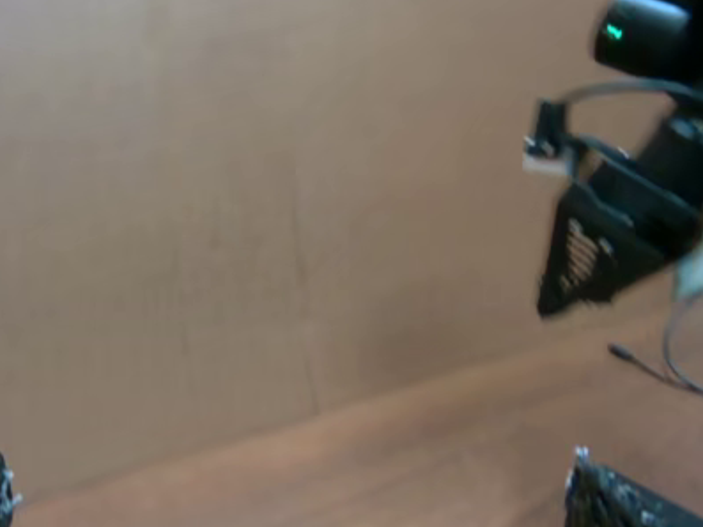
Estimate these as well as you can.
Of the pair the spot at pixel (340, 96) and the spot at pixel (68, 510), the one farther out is the spot at pixel (340, 96).
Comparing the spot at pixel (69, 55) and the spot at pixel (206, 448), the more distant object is the spot at pixel (206, 448).
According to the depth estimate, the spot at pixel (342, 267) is 27.6 inches from the camera.
